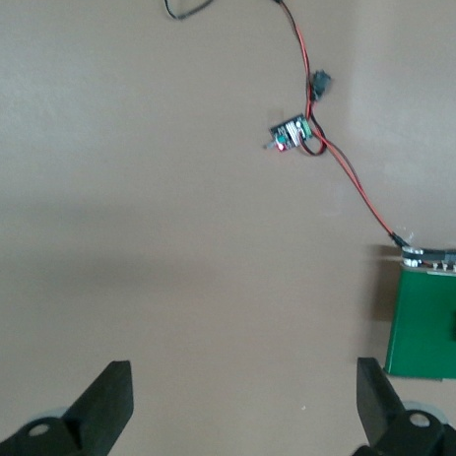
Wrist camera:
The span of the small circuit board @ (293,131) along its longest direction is 6.3 cm.
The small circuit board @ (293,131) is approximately 3.6 cm in width.
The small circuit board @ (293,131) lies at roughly 51.6 cm from the camera.
